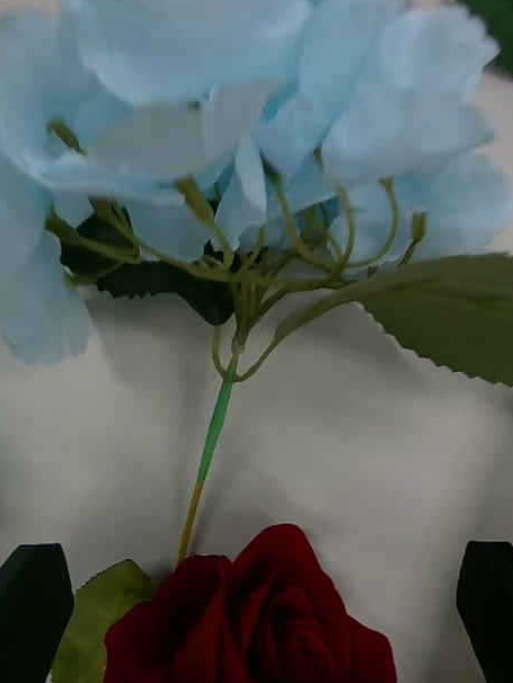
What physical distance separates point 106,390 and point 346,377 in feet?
0.311

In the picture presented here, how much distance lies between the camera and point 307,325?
0.567 ft

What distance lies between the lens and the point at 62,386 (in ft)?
0.576

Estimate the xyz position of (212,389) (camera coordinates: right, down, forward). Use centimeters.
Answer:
(-1.7, 1.9, 17.5)

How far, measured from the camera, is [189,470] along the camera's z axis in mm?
176

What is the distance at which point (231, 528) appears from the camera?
17.7 centimetres

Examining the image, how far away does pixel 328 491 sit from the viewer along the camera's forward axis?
0.176 m

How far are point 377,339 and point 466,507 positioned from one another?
76 mm

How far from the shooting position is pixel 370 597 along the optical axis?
177 mm

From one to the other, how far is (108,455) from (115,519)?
26 millimetres

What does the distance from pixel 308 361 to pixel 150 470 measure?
0.076 m

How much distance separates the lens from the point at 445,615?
0.177m

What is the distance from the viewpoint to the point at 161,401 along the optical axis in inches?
6.90

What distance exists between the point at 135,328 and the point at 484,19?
17.7 centimetres

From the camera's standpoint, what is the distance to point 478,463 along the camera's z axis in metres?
0.174

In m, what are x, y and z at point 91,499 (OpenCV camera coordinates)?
(-0.066, 0.064, 0.177)

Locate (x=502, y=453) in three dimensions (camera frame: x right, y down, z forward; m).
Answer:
(0.097, 0.044, 0.174)

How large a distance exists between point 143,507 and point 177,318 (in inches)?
3.03
